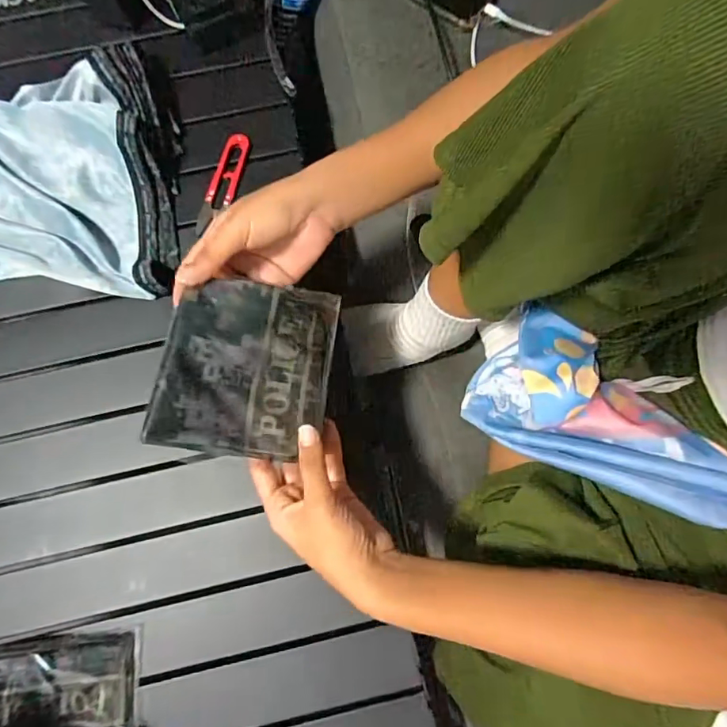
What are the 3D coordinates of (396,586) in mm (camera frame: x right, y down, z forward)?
(21, 144, 318)

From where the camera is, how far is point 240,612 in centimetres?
43.2

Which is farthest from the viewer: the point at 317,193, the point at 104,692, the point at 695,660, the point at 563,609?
the point at 104,692

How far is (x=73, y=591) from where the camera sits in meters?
0.434

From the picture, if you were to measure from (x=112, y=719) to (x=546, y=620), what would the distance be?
0.358 metres

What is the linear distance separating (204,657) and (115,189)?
0.448m

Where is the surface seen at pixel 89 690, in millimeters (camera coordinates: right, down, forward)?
(-227, 270, 404)

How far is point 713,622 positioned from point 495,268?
0.806ft

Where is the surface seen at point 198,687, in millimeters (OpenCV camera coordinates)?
(-140, 276, 416)

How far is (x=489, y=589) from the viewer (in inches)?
12.58

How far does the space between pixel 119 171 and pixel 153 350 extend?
180mm

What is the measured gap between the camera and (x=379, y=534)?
350 millimetres

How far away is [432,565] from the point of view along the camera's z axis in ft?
1.100

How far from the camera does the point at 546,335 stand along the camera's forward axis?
18.59 inches

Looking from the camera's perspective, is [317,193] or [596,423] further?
[596,423]

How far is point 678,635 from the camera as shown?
10.91 inches

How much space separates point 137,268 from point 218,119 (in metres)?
0.188

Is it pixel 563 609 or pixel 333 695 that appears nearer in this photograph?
pixel 563 609

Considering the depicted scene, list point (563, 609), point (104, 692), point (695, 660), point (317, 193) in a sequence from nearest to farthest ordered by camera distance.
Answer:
1. point (695, 660)
2. point (563, 609)
3. point (317, 193)
4. point (104, 692)

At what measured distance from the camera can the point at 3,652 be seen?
1.302 feet

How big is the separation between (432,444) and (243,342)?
0.262m

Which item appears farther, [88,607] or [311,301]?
[88,607]

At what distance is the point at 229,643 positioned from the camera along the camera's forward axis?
42.6cm
